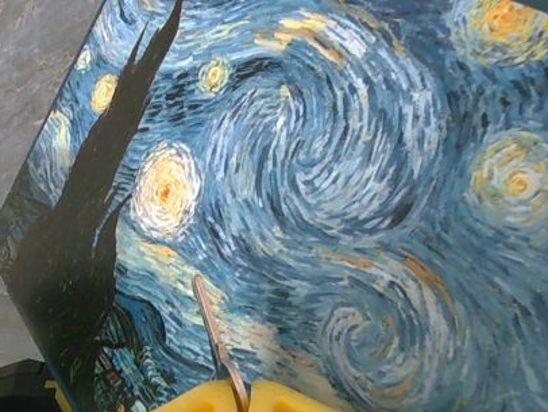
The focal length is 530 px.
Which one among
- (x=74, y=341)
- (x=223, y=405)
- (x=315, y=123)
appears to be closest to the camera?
(x=223, y=405)

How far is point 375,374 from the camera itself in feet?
0.295

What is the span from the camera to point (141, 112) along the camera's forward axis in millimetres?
132

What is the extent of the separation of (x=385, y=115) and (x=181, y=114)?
0.051 meters

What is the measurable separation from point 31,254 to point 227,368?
82 mm

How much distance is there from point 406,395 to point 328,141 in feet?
0.153

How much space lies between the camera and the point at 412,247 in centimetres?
8.9

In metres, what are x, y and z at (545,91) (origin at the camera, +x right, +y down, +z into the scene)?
(0.041, -0.017, 0.081)

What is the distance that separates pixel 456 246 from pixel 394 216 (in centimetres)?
1.2

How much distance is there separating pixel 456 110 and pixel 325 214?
0.094 feet

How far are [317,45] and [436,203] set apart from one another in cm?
4.0

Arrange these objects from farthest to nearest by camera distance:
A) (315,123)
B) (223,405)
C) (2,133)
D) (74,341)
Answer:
1. (2,133)
2. (74,341)
3. (315,123)
4. (223,405)

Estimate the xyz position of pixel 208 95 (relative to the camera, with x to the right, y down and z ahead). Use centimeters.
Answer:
(-1.5, -2.5, 12.0)

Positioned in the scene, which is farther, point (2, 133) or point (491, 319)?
point (2, 133)

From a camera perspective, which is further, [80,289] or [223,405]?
[80,289]

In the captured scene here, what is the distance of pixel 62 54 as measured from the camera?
0.298 m

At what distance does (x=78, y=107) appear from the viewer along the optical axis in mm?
148

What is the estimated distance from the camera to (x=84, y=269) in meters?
0.134

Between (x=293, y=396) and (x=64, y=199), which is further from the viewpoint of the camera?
(x=64, y=199)

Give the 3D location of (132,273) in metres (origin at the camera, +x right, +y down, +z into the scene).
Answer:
(-0.033, 0.016, 0.122)

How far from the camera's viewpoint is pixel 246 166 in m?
0.110

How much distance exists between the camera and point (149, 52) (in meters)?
0.133

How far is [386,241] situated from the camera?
0.300 feet
